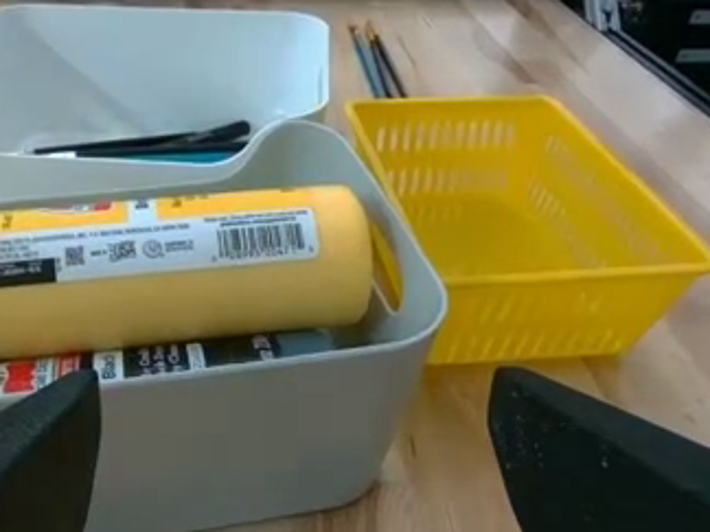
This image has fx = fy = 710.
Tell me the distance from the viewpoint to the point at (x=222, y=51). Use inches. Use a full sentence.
Looking through the camera, the point at (x=222, y=51) is about 16 inches away.
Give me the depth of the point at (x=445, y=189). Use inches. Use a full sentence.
The point at (x=445, y=189) is at a depth of 16 inches.
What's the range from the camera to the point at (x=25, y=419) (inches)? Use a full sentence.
The camera is separated from the point at (x=25, y=419) by 3 inches.
